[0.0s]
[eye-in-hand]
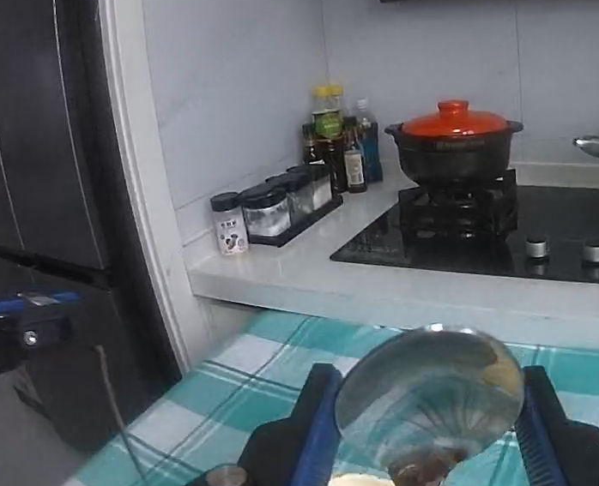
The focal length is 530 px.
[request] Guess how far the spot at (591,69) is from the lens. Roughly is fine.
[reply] 36 inches
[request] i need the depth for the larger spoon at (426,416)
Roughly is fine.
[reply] 4 inches
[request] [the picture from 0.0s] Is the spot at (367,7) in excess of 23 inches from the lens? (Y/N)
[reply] Y
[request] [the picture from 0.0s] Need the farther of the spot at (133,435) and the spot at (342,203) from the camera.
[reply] The spot at (342,203)
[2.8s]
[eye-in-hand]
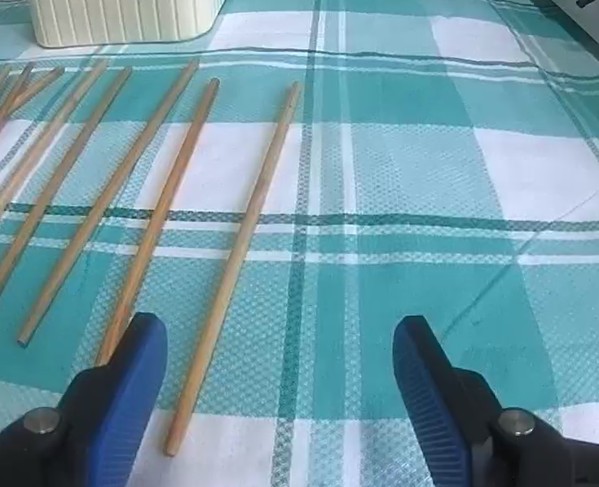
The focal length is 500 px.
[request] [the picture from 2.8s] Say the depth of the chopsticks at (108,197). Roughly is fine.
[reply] 9 inches
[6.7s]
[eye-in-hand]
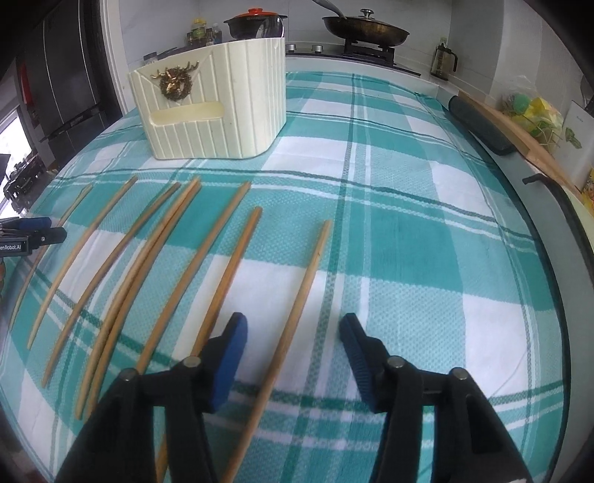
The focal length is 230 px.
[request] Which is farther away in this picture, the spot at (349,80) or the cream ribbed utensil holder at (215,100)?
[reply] The spot at (349,80)
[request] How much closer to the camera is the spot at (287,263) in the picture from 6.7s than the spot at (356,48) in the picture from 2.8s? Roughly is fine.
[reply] 8 inches
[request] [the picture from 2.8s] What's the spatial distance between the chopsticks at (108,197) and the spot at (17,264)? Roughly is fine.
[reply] 2 inches
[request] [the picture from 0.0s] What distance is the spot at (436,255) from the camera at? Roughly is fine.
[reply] 31 inches
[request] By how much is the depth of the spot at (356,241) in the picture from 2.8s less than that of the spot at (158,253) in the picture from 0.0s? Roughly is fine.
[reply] 26 inches
